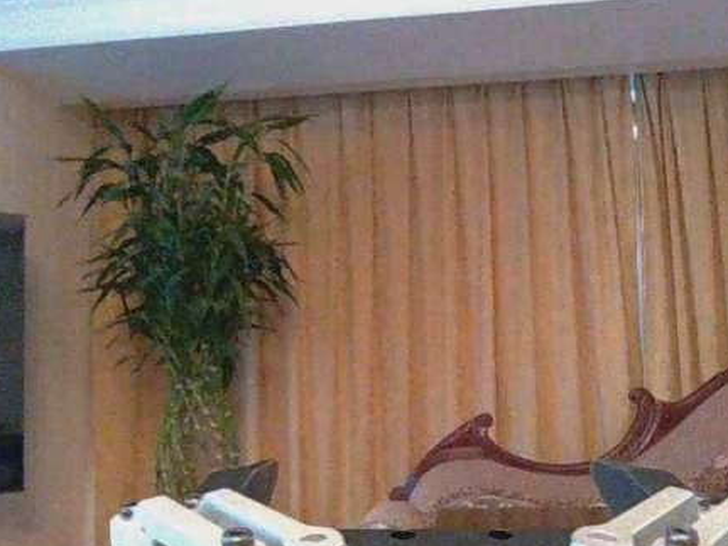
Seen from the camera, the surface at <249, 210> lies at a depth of 2.66 m.
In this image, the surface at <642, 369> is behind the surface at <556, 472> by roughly 0.50 m.
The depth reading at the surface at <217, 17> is 2.45 m.
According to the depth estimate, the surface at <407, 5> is 2.33 m from the camera.
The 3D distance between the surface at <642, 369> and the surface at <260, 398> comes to 1.69 m.
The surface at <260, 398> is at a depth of 3.03 m.
